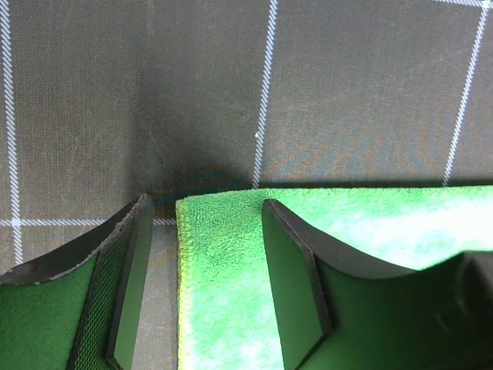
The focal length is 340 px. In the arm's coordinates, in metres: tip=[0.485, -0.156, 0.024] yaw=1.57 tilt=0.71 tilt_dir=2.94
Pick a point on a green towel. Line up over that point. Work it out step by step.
Green towel: pixel (412, 228)
Where the gripper would land: (206, 206)
Error right in the picture: about 0.106 m
Error up in the picture: about -0.017 m
Picture right, in the arm's axes = (cos(yaw), sin(yaw)) = (cos(1.57), sin(1.57)) = (0.001, 1.000)
Picture up, in the arm's axes = (-sin(yaw), cos(yaw)) = (-1.000, 0.001)
Move = error right * picture right + error up * picture up = 0.106 * (0.001, 1.000) + (-0.017) * (-1.000, 0.001) = (0.017, 0.106) m
Target = tip + move = (0.485, -0.156) + (0.017, 0.106) = (0.502, -0.050) m
Distance to move = sqrt(0.017^2 + 0.106^2) = 0.107 m
Lined up before moving (within 0.02 m)? 0.107 >= 0.02, so no
